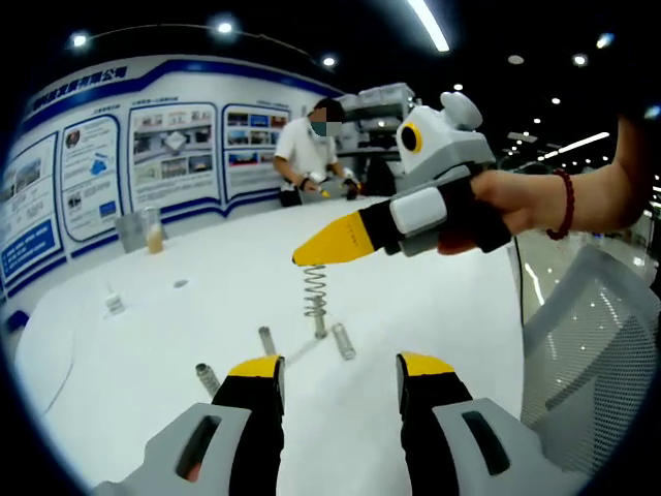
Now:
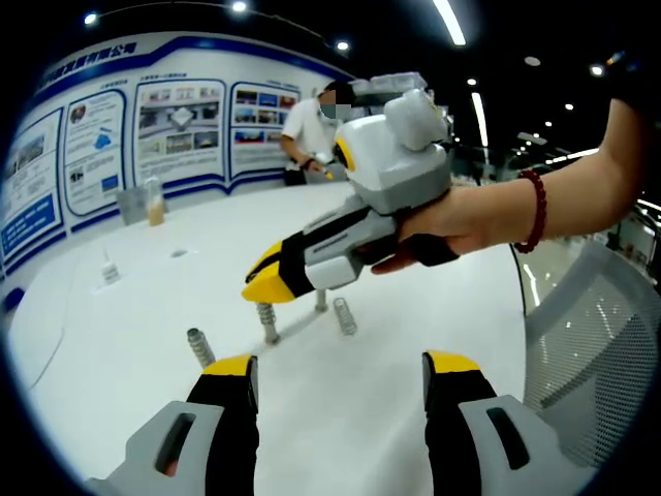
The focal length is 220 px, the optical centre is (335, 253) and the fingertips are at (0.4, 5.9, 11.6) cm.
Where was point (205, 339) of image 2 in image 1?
[212, 373]
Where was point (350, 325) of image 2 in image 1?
[348, 350]
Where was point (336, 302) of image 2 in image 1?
[334, 328]
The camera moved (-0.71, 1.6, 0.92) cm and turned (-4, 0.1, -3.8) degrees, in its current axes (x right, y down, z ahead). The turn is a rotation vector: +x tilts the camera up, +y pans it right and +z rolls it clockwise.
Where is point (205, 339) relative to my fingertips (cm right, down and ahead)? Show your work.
Match in image 1: (212, 373)
Lens distortion: too large to triangulate
Depth by eye ≈ 14.4 cm
Right of the camera ≈ -10.5 cm
Down from the camera ≈ 6.9 cm
From the fingertips = (right, down, depth) - fingertips = (-10.5, 6.9, 14.4) - (0.4, 5.9, 11.6) = (-10.9, 1.0, 2.8) cm
Between the fingers? no
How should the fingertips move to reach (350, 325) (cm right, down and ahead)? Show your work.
Match in image 1: (348, 350)
Lens distortion: small
Corrected for the turn = (348, 350) rotated by (4, -0.1, 3.8) degrees = (341, 333)
Parallax in x = 341 - 350 = -9 px, too small to triangulate
Depth by eye ≈ 22.8 cm
Right of the camera ≈ 1.6 cm
Down from the camera ≈ 7.8 cm
From the fingertips = (right, down, depth) - fingertips = (1.6, 7.8, 22.8) - (0.4, 5.9, 11.6) = (1.2, 1.9, 11.2) cm
Between the fingers? no
